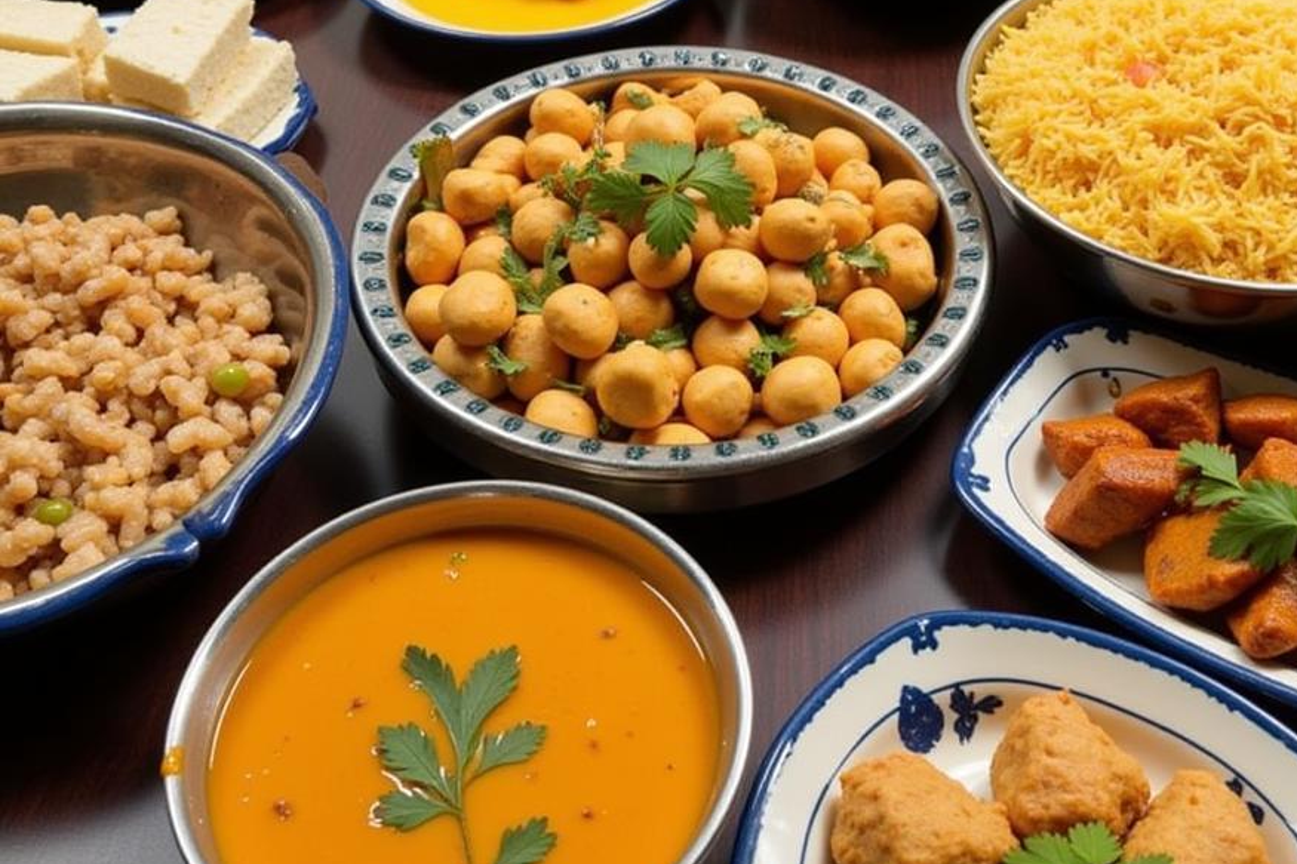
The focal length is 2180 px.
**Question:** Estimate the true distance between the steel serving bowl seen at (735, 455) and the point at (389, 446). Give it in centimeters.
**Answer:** 18.4

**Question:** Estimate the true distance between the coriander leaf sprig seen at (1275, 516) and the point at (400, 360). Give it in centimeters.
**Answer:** 39.7

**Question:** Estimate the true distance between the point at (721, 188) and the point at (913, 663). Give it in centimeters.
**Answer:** 24.9

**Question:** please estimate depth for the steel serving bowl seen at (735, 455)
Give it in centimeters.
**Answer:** 96.9

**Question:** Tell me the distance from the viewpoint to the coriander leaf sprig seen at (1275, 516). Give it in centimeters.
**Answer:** 94.1

